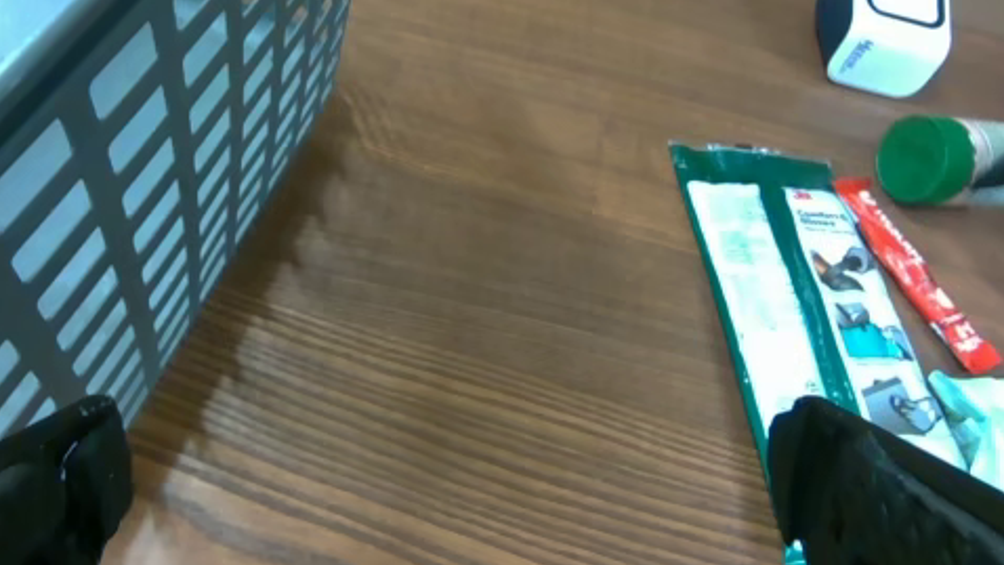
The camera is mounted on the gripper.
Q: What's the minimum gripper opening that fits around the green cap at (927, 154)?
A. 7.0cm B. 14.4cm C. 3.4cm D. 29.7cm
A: A
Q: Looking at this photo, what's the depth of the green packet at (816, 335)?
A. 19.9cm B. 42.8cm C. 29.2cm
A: B
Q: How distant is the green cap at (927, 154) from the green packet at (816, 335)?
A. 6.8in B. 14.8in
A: A
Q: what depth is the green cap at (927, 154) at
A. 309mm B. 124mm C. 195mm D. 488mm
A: D
